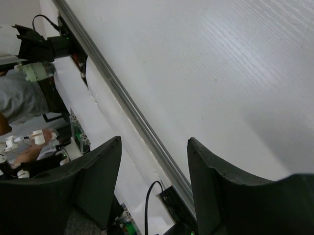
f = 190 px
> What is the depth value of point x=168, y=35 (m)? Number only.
0.271
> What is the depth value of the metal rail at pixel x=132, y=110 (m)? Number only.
0.444
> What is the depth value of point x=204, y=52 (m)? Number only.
0.234
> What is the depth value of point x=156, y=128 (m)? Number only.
0.392
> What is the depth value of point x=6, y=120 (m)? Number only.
1.147
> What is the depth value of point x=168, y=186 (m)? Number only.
0.422
